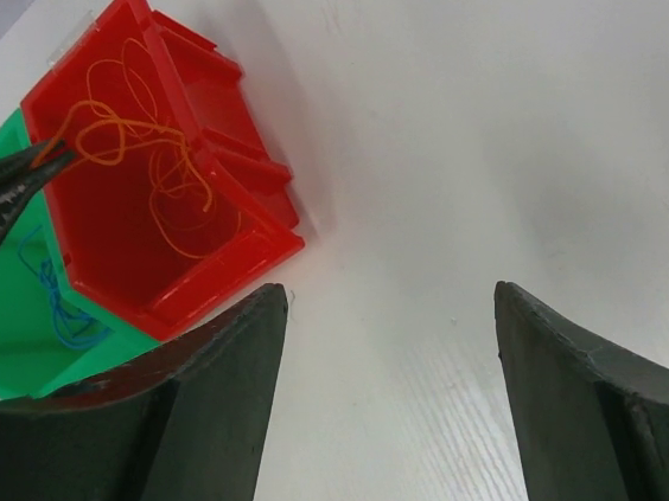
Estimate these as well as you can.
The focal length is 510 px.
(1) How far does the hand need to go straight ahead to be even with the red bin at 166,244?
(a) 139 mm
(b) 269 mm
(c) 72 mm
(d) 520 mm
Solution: (a) 139 mm
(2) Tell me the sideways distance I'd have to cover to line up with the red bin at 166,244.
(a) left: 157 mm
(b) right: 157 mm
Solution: (a) left: 157 mm
